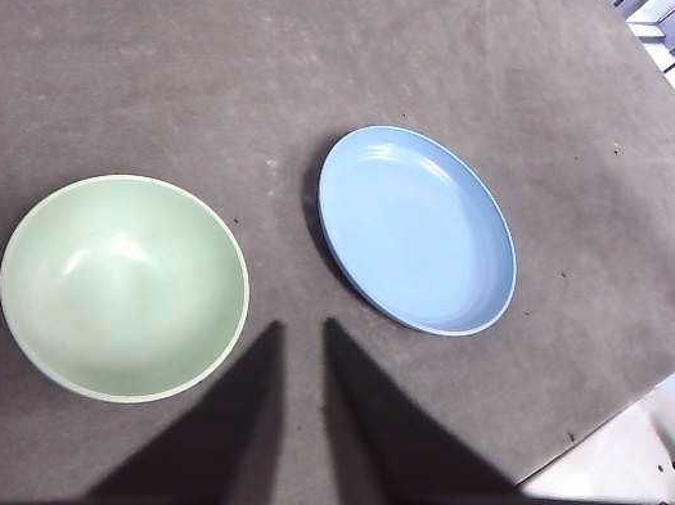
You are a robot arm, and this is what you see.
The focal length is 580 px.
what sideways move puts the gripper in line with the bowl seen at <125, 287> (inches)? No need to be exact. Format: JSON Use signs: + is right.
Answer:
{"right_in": -5}
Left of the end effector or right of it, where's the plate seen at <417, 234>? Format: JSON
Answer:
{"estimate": "right"}
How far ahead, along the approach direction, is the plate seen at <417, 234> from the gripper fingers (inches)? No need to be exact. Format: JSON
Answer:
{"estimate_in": 15}
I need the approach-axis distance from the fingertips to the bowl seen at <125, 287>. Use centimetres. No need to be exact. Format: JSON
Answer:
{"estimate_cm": 22}
